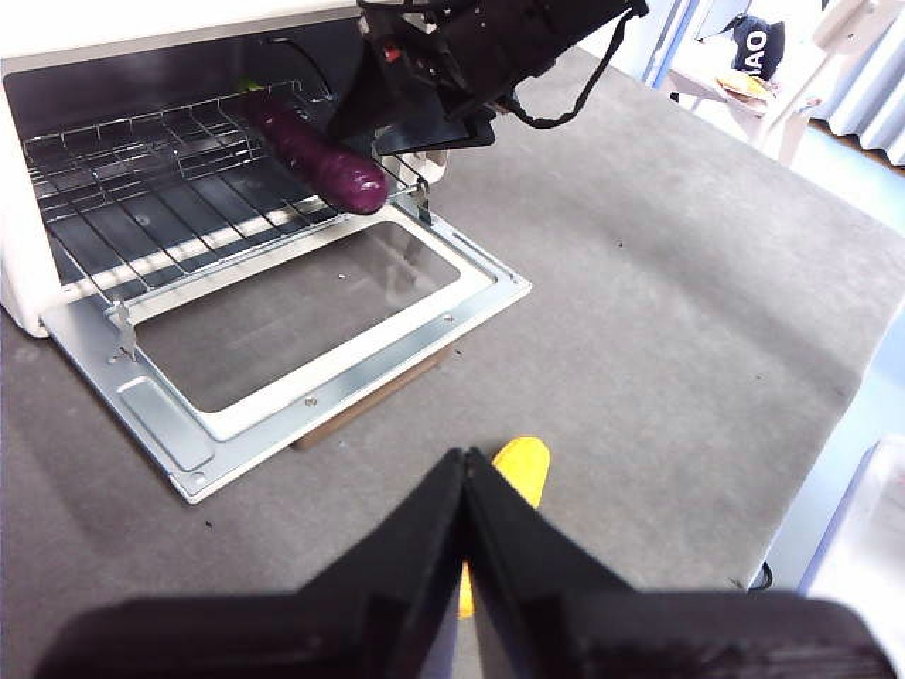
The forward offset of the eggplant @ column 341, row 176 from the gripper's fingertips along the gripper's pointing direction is 33.5 centimeters.
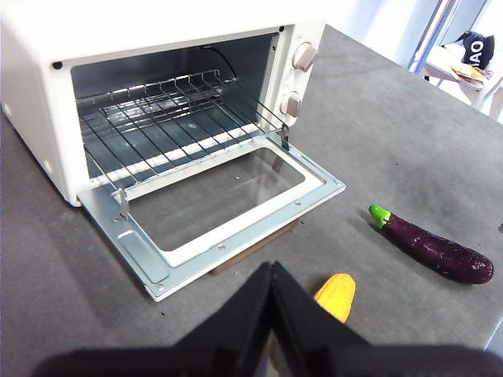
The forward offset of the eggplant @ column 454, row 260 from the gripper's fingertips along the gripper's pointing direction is 31.3 centimeters.
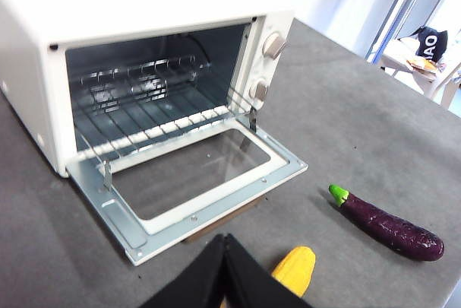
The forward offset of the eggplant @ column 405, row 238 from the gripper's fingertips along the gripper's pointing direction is 30.8 centimeters.
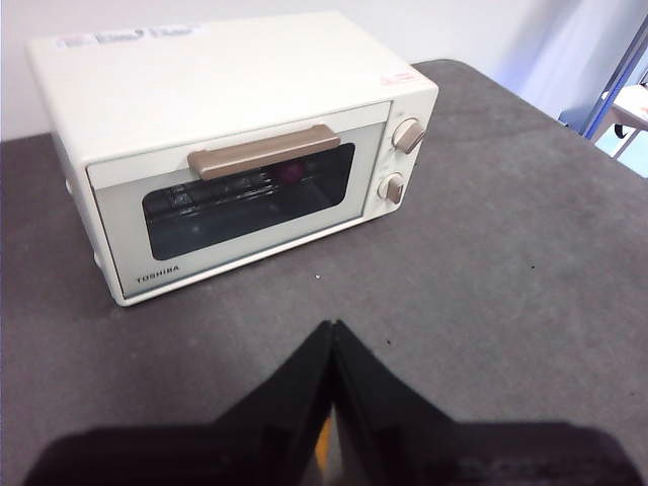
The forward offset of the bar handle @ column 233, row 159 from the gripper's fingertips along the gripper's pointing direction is 27.3 centimeters.
